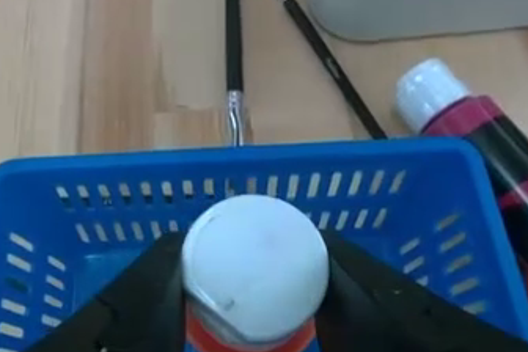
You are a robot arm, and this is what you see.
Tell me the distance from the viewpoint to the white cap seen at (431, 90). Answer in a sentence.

The distance between the lens and the white cap seen at (431, 90) is 20.2 cm.

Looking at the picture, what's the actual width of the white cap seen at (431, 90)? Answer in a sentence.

The real-world width of the white cap seen at (431, 90) is close to 2.5 cm.

